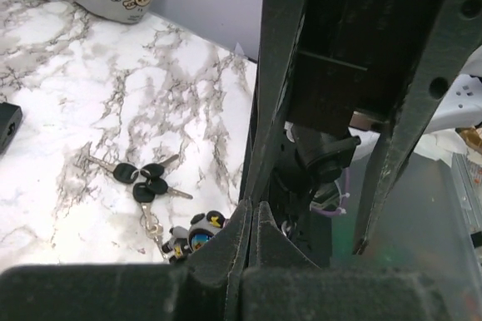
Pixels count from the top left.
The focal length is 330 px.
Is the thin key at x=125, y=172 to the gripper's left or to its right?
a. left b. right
a
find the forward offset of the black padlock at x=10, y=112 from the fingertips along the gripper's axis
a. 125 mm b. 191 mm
b
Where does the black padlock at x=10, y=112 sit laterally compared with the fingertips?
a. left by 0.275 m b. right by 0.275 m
a
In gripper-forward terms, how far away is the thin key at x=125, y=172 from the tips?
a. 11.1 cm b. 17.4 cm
b
